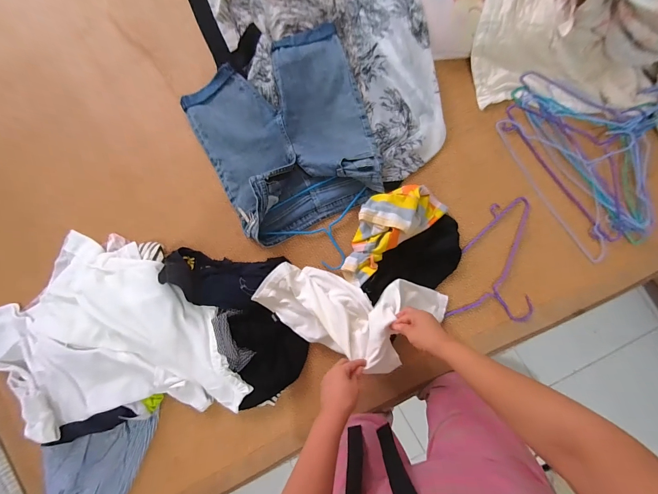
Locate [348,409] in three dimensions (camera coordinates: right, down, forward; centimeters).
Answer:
(3.2, 27.2, 49.3)

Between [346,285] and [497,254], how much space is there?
1.212ft

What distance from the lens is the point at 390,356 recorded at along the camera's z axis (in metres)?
0.605

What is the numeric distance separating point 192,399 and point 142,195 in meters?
0.549

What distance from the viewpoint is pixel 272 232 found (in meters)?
0.742

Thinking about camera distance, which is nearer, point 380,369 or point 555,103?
point 380,369

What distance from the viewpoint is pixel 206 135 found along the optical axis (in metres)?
0.758

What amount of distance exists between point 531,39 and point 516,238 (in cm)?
45.1

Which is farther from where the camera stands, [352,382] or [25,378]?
[25,378]

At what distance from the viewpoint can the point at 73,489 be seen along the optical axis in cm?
74.2

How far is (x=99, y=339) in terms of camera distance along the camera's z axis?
708mm

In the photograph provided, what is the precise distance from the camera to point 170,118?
2.584ft

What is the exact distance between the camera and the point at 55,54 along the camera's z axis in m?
0.808

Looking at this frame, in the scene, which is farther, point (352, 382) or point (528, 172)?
point (528, 172)

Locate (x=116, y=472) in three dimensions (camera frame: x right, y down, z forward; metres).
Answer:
(-0.536, 0.568, 0.740)

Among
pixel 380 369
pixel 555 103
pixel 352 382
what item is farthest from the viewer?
pixel 555 103

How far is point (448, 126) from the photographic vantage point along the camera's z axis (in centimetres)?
72.9

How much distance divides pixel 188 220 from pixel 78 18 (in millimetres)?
634

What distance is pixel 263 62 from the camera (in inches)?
29.41

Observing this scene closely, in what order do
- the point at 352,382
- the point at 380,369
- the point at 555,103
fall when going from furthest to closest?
the point at 555,103
the point at 380,369
the point at 352,382

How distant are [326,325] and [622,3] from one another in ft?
2.836

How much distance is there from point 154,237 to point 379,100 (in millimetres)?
689

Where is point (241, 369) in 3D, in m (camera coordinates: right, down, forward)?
(-0.215, 0.302, 0.723)
